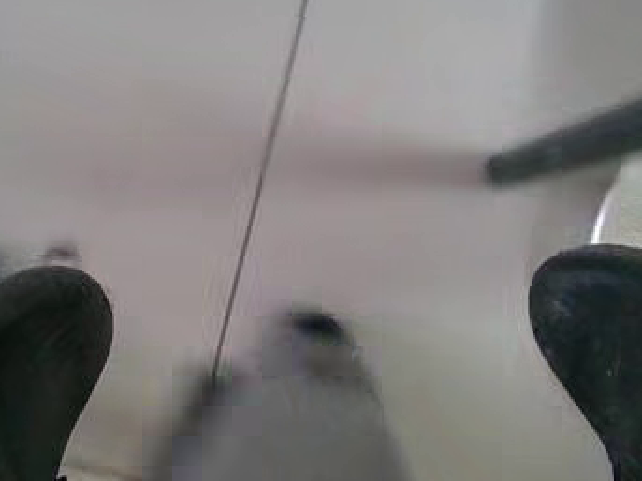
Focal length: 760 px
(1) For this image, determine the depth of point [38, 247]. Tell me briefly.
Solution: Along the camera's viewing axis, point [38, 247] is 641 mm out.
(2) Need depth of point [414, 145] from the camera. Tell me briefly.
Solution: The range from the camera to point [414, 145] is 683 mm.
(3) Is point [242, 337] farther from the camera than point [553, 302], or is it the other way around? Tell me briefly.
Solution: Seen from the camera, of point [242, 337] and point [553, 302] the further one is point [242, 337].
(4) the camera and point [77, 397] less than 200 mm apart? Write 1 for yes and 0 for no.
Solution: 1
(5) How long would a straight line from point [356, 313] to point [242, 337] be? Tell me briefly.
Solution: From point [356, 313] to point [242, 337] it is 101 mm.
